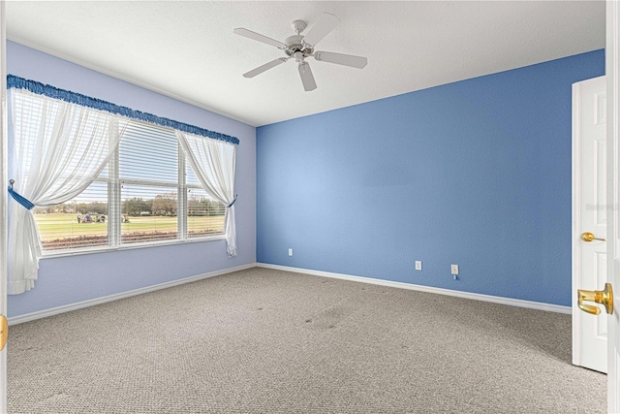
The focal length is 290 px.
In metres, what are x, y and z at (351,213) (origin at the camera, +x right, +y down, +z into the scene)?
(0.62, 0.10, 4.38)

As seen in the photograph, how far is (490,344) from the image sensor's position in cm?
229

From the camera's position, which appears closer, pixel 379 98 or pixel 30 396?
pixel 30 396

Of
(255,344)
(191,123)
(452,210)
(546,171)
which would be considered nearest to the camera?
(255,344)

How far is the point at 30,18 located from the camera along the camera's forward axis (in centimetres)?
236

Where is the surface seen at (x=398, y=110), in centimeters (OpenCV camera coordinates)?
(121, -132, 396)

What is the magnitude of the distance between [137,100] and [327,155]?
2671 mm

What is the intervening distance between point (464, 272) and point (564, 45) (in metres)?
2.51

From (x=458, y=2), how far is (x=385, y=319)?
8.98 ft

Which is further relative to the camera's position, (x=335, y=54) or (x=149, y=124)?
(x=149, y=124)

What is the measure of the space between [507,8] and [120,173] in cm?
416

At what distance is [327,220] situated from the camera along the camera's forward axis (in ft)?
15.1

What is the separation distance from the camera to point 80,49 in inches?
111

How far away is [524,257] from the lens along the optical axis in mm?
3178

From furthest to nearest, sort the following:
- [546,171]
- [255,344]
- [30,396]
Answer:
1. [546,171]
2. [255,344]
3. [30,396]

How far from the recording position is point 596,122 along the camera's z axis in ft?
6.11

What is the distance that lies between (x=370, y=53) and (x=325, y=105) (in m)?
1.49

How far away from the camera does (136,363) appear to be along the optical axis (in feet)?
6.65

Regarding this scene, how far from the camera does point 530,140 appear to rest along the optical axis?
312 cm

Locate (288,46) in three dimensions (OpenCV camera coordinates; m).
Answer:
(-0.18, -1.32, 2.39)

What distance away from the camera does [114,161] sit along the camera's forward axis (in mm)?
3439

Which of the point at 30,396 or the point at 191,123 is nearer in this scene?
the point at 30,396

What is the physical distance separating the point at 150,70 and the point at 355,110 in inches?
106
